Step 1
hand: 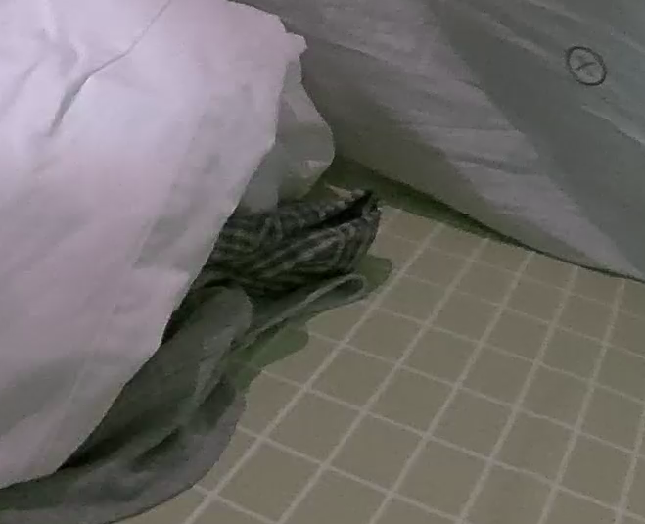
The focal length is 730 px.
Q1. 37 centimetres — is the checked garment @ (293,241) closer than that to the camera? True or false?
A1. False

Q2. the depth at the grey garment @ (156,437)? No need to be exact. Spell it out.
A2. Thirty-six centimetres

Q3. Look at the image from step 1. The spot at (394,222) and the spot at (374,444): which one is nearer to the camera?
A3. The spot at (374,444)

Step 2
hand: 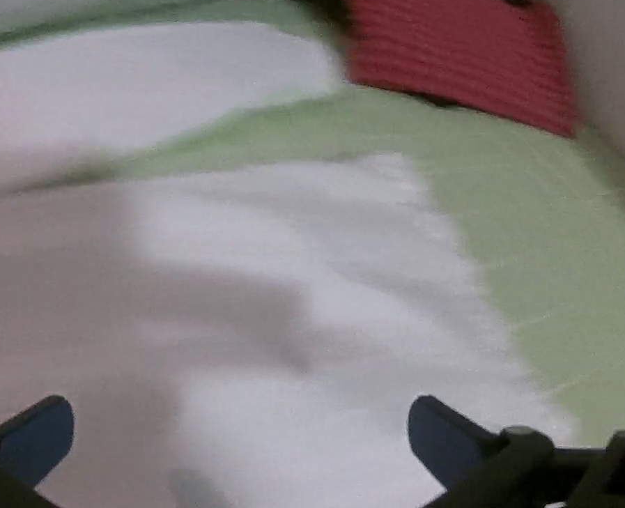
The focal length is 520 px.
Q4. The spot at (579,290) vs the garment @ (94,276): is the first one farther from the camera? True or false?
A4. True

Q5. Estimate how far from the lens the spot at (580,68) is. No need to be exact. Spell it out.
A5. Fifty-three centimetres

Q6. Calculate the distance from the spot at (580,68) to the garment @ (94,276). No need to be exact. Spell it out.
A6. Fifty-seven centimetres

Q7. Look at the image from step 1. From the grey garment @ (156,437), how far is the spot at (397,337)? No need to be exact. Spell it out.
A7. Seventeen centimetres

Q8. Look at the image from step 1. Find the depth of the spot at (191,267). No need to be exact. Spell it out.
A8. Thirty-two centimetres

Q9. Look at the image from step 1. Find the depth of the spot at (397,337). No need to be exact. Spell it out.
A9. Forty-six centimetres

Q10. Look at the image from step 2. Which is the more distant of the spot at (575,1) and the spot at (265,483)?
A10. The spot at (575,1)

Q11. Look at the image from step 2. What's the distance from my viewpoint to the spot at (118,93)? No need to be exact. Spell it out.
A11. Thirty-eight centimetres

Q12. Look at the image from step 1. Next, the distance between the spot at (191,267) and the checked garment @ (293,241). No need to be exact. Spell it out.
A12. Fifteen centimetres

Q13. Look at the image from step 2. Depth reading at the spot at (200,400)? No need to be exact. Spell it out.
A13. Twenty-two centimetres

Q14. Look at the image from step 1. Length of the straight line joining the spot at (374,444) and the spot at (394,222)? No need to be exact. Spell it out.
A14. Twenty-four centimetres

